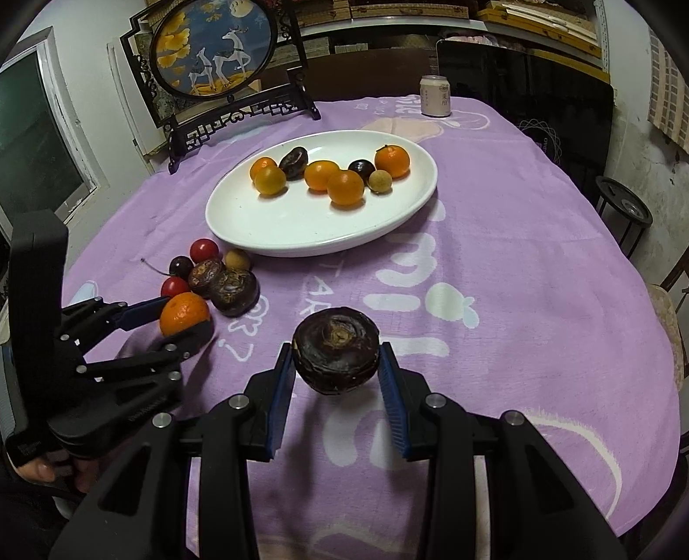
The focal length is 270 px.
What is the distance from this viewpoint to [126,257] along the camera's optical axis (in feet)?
0.96

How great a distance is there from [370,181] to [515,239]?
0.510 feet

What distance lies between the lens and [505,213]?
231 millimetres

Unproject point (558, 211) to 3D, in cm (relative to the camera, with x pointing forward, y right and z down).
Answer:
(22.0, 23.5, -7.6)

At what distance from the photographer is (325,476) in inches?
4.59

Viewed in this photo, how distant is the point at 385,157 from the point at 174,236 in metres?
0.28

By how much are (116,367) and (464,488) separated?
0.525 ft

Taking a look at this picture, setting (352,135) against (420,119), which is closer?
(352,135)

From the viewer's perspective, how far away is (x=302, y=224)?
25.7 centimetres

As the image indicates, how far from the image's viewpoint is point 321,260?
229mm

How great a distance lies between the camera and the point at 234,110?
1.732ft

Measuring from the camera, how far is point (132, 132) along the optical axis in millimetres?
982

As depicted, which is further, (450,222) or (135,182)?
(135,182)

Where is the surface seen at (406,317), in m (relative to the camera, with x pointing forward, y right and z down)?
(0.179, 0.042, 0.025)

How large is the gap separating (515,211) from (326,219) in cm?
19.6

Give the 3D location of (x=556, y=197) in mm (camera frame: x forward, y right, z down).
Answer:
(233, 249, -97)

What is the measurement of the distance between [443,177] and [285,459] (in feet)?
1.02

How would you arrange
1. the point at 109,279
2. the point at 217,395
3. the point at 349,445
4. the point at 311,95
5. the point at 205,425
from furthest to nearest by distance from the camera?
the point at 311,95 > the point at 109,279 > the point at 217,395 > the point at 349,445 > the point at 205,425

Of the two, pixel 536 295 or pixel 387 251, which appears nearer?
pixel 536 295

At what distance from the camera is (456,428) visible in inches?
2.44

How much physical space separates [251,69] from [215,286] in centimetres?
58.0

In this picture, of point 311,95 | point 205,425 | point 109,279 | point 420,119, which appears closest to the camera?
point 205,425

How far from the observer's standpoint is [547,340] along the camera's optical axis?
142 mm
